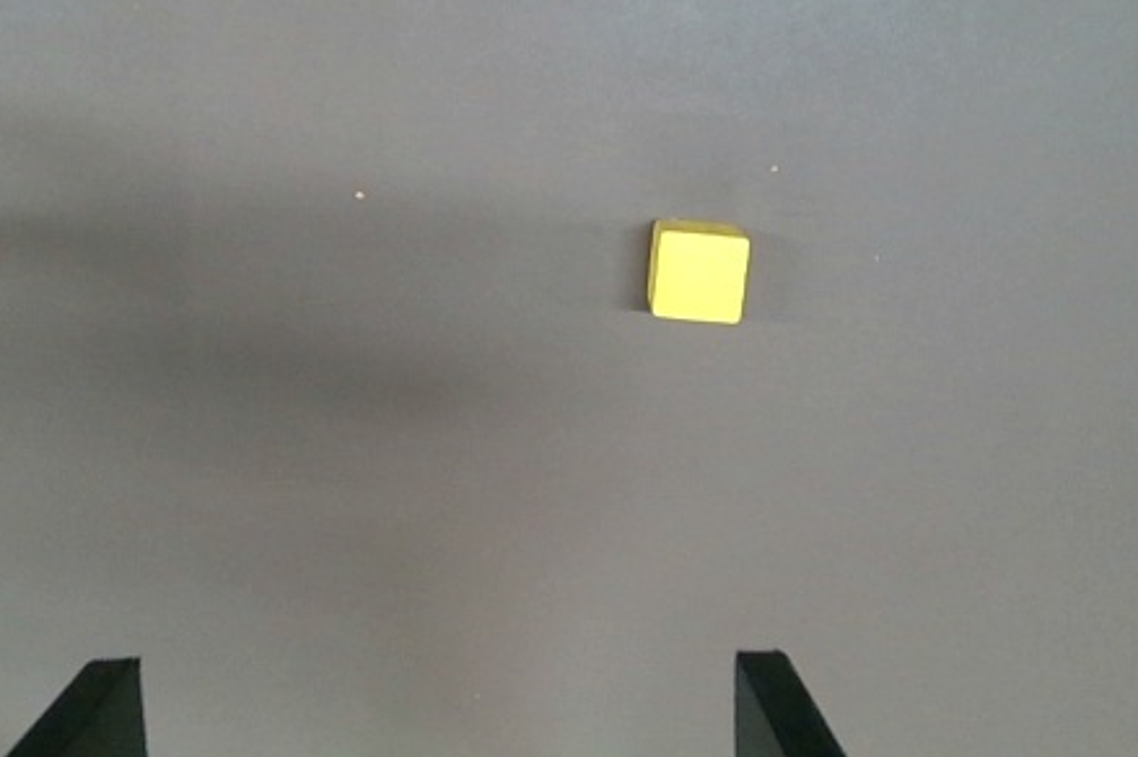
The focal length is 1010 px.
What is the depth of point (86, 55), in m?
0.603
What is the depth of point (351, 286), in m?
0.624
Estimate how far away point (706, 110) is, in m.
0.583
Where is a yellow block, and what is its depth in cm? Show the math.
Pixel: (698, 257)
Edge pixels: (693, 320), (702, 225)
Apparent size = √((702 − 693)² + (320 − 225)²) = 95 px
Actual size ≈ 5.3 cm
Distance = focal length × actual size ÷ apparent size = 1010 × 5.3 ÷ 95 = 56.3 cm
